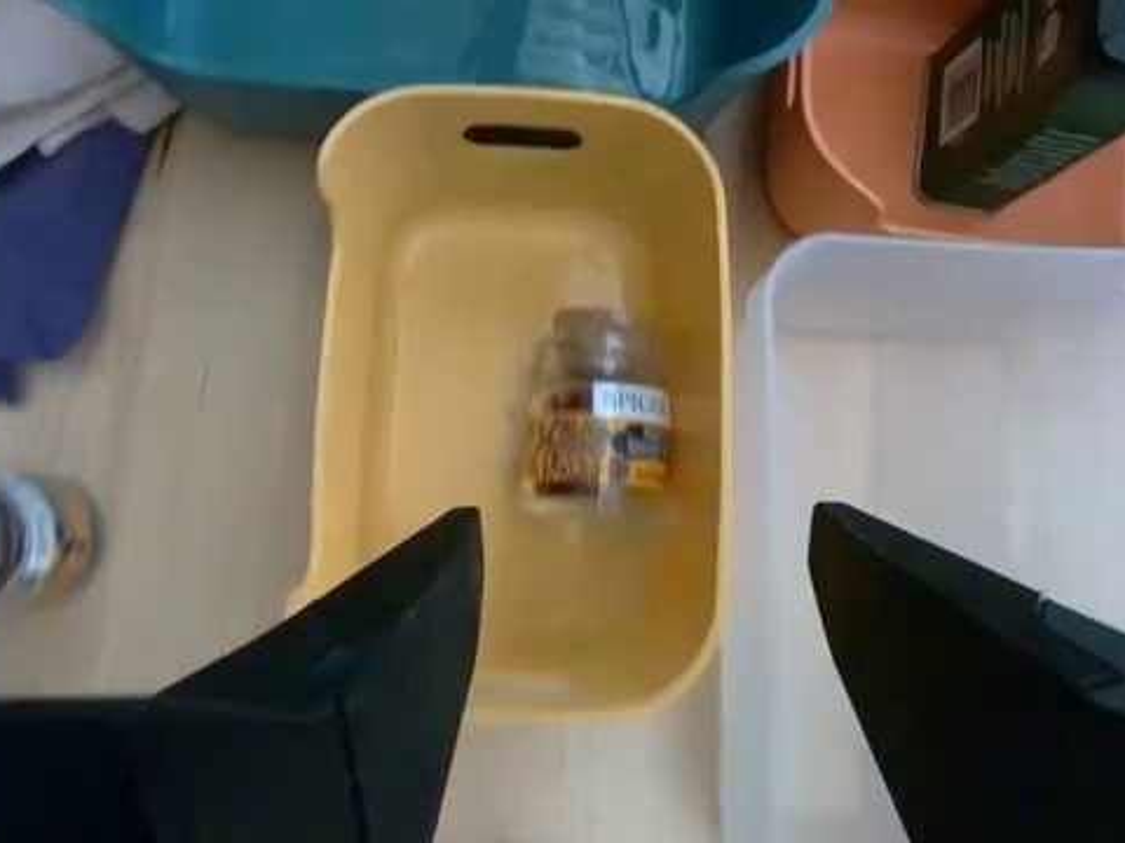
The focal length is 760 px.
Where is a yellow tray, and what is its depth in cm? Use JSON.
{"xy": [359, 469], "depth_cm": 22.6}
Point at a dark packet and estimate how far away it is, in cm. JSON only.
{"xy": [1027, 71], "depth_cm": 21.0}
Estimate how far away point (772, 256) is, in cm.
25.8
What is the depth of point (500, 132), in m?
0.214
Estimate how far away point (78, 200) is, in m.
0.233
